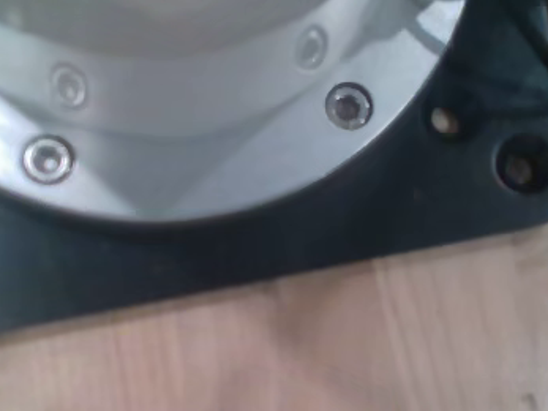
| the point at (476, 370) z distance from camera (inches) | 7.3 |
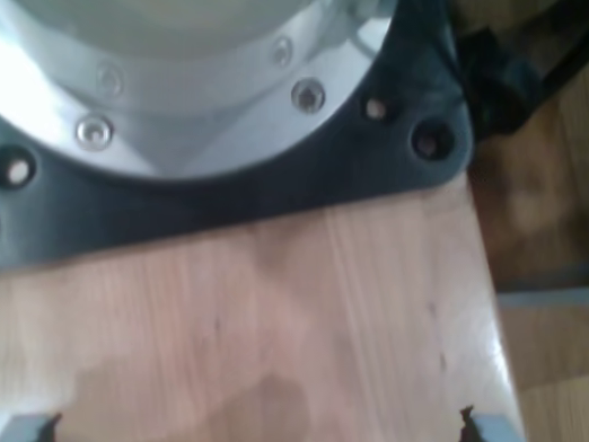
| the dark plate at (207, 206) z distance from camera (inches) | 6.6 |
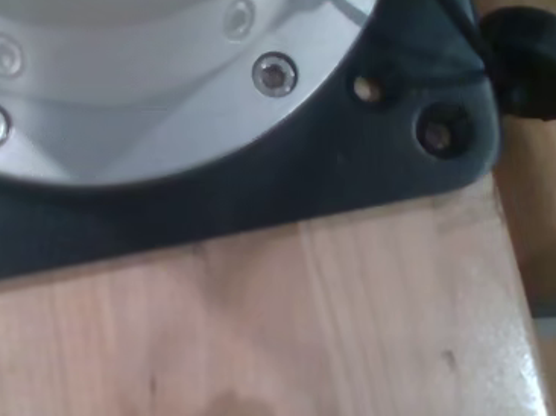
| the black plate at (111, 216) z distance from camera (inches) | 6.4 |
